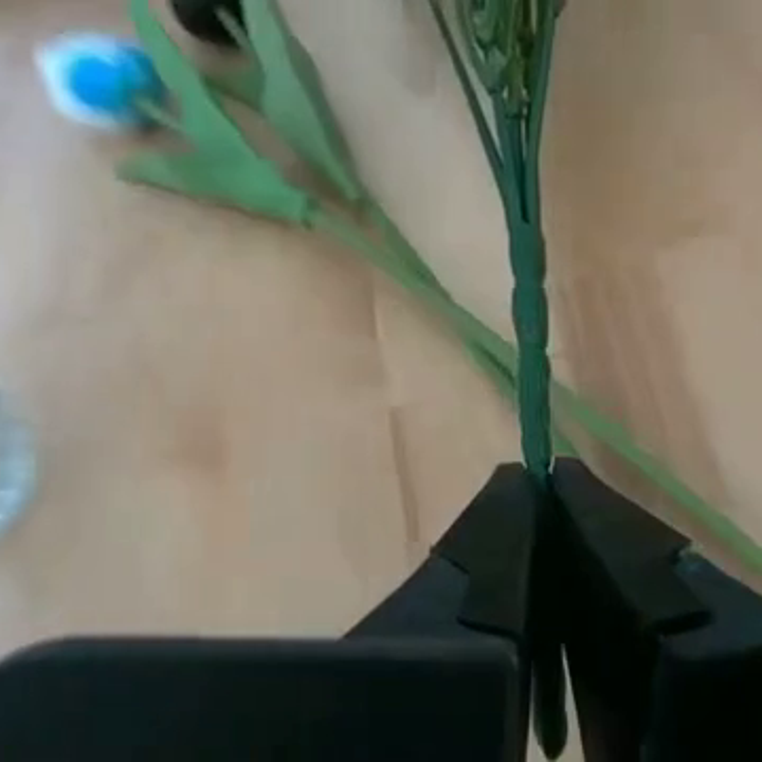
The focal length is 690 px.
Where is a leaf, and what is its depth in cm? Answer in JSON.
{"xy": [293, 106], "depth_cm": 21.9}
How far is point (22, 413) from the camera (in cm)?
21.3
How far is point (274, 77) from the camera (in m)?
0.226
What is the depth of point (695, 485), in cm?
14.9
